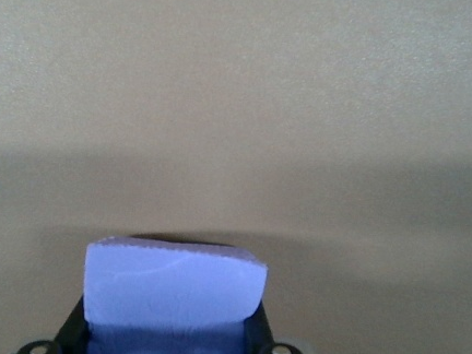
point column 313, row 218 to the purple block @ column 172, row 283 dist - 0.086 m
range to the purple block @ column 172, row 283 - 0.128 m
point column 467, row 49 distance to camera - 0.188 m
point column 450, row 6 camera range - 0.185 m
